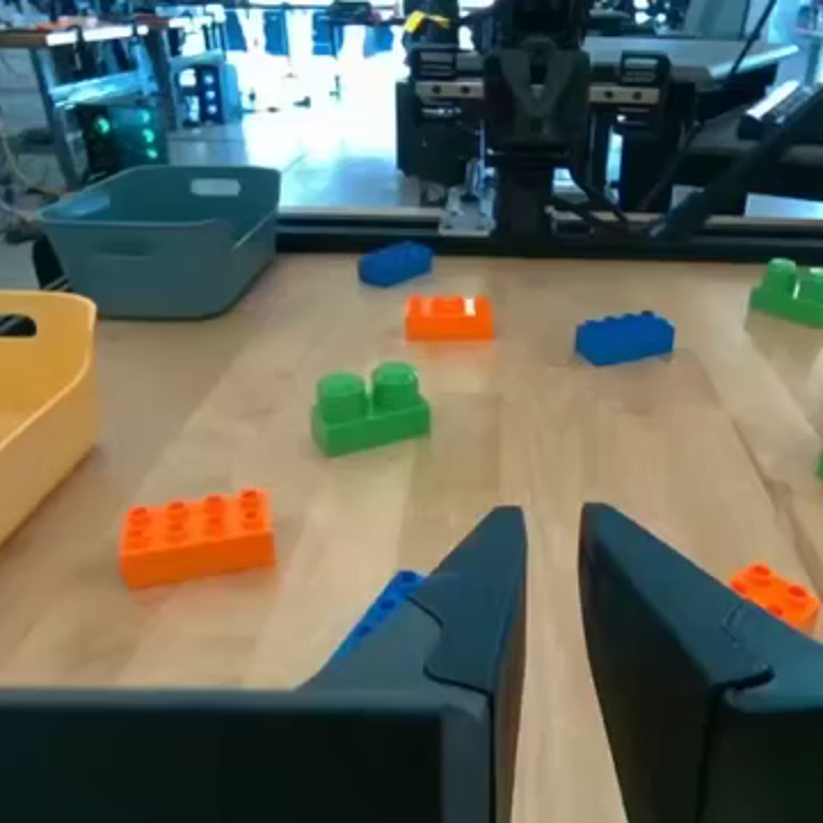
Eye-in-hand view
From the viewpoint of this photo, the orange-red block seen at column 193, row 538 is 12.5 in away.
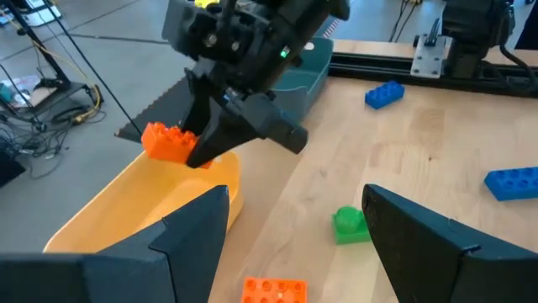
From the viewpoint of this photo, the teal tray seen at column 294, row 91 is 16.6 in away.
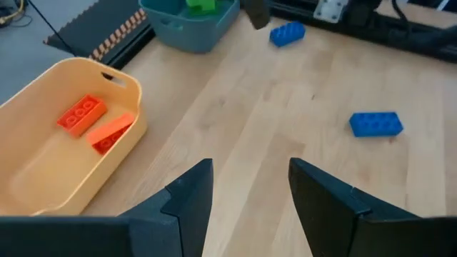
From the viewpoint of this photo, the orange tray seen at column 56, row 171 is 12.3 in away.
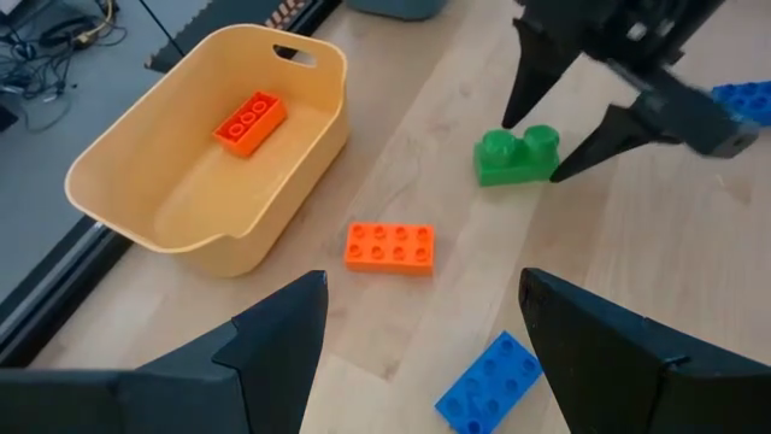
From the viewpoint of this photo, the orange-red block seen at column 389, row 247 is 11.2 in away.
